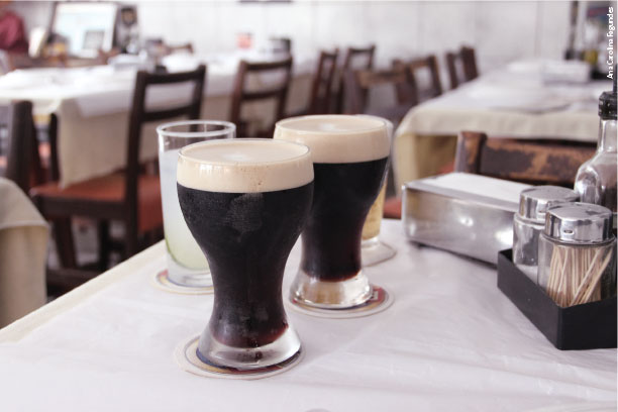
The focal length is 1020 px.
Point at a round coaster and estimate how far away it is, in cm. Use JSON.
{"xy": [224, 372], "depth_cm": 69.5}
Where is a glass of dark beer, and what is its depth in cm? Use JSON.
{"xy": [245, 242], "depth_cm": 68.7}
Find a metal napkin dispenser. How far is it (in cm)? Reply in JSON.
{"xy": [461, 213], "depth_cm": 89.7}
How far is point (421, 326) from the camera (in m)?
0.769
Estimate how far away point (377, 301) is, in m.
0.812
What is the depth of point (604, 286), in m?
0.746
